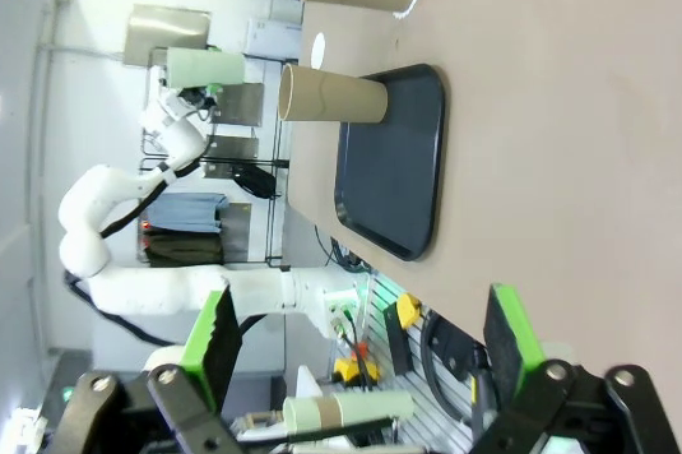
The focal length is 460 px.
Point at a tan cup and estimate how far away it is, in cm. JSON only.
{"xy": [311, 93], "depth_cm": 64.8}
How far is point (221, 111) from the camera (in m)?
4.296
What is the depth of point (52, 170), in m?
3.734
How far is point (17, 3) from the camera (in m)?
2.696
